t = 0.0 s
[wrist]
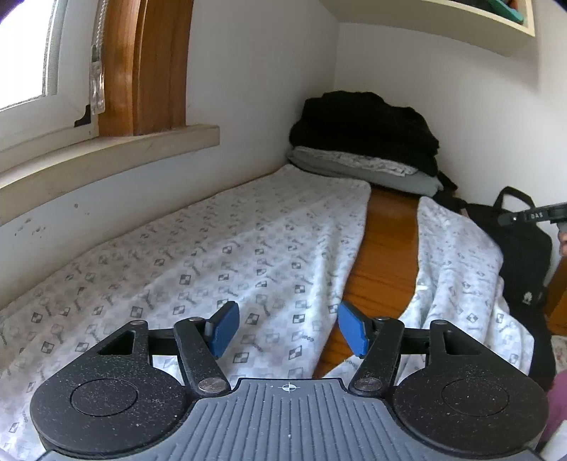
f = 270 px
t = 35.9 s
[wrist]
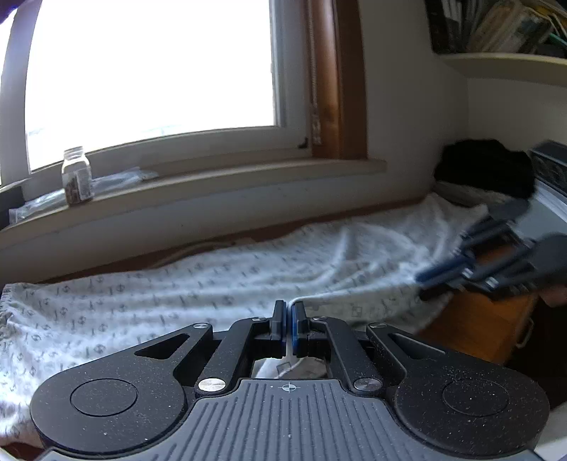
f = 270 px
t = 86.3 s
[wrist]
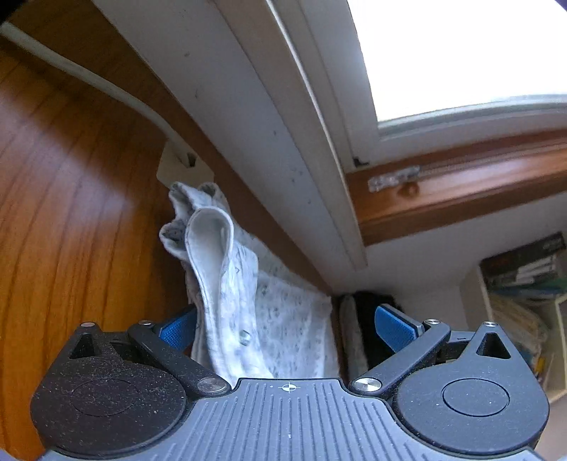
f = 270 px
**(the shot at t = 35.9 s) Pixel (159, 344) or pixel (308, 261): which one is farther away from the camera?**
Given pixel (159, 344) and pixel (308, 261), the farther one from the lens is pixel (308, 261).

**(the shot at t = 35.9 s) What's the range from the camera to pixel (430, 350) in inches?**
Judging by eye, pixel (430, 350) is 2.7 inches from the camera.

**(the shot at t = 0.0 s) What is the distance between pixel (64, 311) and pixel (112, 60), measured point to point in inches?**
Between pixel (64, 311) and pixel (112, 60), the distance is 11.1 inches.

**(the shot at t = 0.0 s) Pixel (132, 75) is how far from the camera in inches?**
The z-distance from the camera to pixel (132, 75) is 8.3 inches.

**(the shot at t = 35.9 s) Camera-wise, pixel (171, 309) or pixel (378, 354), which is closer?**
In the depth comparison of pixel (171, 309) and pixel (378, 354), the closer one is pixel (378, 354).

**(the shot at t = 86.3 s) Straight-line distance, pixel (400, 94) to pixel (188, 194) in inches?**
The actual distance between pixel (400, 94) and pixel (188, 194) is close to 14.9 inches.

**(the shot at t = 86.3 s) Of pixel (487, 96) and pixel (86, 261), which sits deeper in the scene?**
Depth comparison of pixel (487, 96) and pixel (86, 261): the farther is pixel (487, 96).

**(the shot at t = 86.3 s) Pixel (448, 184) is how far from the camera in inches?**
Pixel (448, 184) appears at a camera distance of 15.7 inches.

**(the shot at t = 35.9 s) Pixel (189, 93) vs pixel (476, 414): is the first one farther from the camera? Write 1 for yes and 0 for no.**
1

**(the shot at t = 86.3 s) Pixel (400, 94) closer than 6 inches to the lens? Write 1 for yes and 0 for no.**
0

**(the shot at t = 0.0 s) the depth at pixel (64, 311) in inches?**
The distance between the lens and pixel (64, 311) is 5.9 inches.

